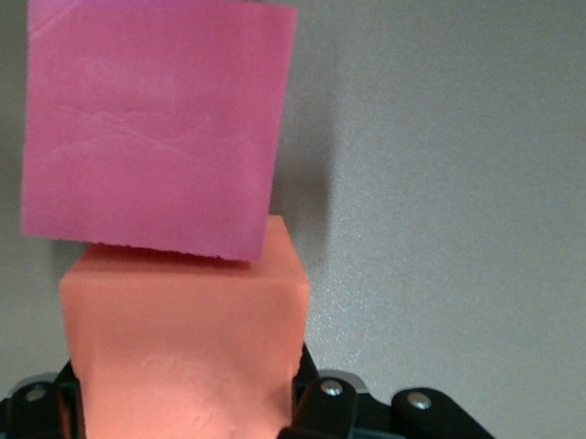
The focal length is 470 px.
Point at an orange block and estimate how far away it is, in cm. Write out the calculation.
Pixel: (184, 342)
Edges: (73, 369), (303, 332)
Apparent size = √((303 − 73)² + (369 − 332)²) = 233 px
Physical size ≈ 5.6 cm
Depth = focal length × physical size / apparent size = 470 × 5.6 / 233 = 11.3 cm
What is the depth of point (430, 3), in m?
0.16
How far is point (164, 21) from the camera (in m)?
0.10
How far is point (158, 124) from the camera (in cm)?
10.6
